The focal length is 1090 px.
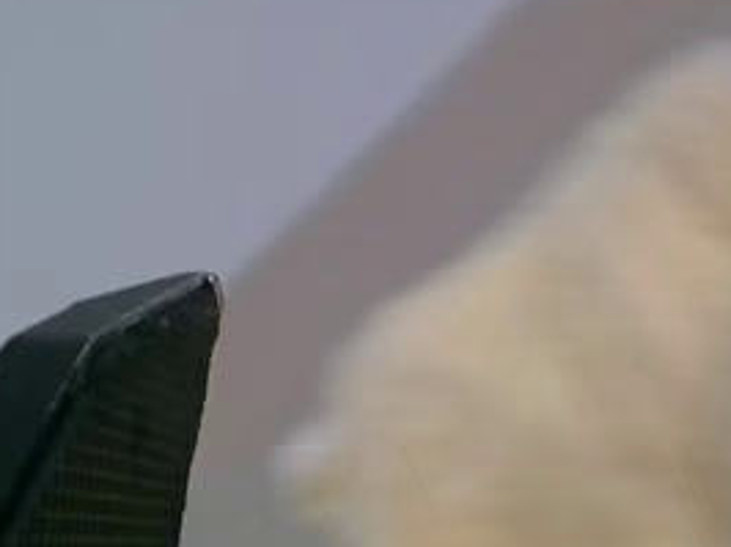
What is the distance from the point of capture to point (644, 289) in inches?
9.58

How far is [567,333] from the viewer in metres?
0.262

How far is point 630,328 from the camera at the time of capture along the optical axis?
0.240 meters

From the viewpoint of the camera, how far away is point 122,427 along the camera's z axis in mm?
77

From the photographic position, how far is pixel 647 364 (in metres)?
0.227

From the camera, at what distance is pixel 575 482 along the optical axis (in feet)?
0.742

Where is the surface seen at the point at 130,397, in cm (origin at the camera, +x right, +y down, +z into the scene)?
(-1.6, 0.9, 7.9)

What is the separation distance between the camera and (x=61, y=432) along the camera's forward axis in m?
0.070

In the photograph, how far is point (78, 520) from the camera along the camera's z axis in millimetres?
73

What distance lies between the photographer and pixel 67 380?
0.074m

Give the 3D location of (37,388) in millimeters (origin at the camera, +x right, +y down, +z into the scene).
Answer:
(-21, 7, 74)
